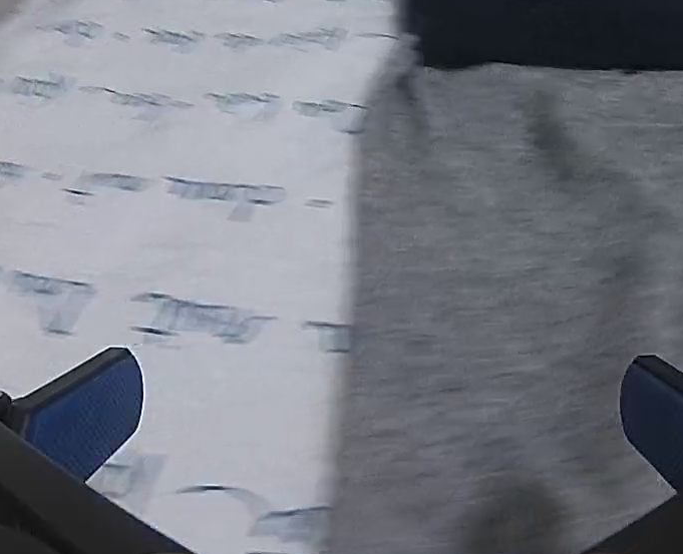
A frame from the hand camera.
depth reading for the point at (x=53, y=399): 11cm.
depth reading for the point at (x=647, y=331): 22cm.
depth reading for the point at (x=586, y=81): 33cm.
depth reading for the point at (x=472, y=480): 19cm.
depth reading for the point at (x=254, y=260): 27cm.
